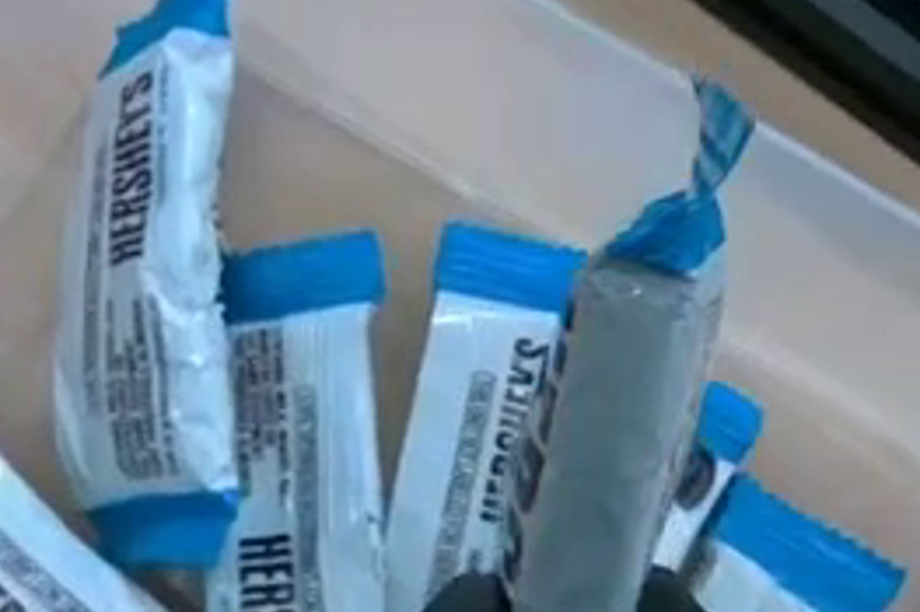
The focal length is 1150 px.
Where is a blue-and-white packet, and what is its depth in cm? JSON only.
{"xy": [145, 403], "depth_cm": 16.7}
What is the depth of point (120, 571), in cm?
17.1
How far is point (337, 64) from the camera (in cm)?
20.4
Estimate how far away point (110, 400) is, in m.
0.170
